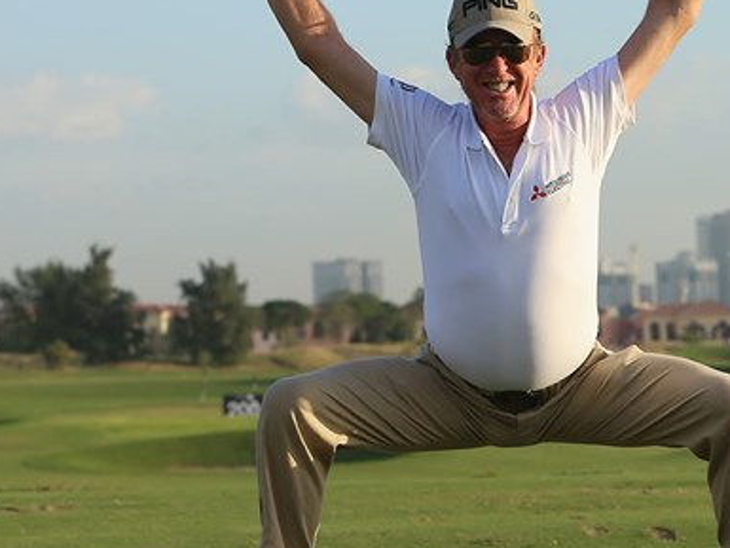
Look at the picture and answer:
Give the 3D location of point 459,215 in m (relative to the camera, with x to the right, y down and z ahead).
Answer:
(0.33, -0.20, 7.29)

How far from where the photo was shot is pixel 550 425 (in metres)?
7.61

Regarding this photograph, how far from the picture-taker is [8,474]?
108 ft

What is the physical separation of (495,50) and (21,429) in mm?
39381

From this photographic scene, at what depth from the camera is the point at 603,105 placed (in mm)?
7521

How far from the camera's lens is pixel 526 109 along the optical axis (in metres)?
7.45

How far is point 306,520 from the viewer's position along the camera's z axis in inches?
297

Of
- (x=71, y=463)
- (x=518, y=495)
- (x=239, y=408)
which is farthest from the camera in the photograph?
(x=239, y=408)

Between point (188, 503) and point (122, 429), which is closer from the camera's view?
point (188, 503)

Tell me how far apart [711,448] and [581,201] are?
1028 millimetres

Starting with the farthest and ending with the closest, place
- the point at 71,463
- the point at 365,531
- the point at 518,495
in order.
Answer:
the point at 71,463, the point at 518,495, the point at 365,531

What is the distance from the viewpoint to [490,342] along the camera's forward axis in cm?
729

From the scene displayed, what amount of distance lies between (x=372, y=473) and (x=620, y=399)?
23.0m

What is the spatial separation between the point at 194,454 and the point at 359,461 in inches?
151

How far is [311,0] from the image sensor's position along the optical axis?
7.77 m

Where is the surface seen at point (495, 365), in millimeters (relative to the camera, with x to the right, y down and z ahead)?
(458, 318, 7317)

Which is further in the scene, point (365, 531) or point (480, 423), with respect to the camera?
point (365, 531)

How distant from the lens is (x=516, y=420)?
7.53m

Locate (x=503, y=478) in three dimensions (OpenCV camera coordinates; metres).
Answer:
(1.57, 2.32, 23.72)

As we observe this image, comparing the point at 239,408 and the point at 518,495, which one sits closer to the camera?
the point at 518,495

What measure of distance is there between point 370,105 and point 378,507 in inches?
419

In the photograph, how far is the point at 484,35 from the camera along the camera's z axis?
7.38 metres

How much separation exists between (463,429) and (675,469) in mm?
19598
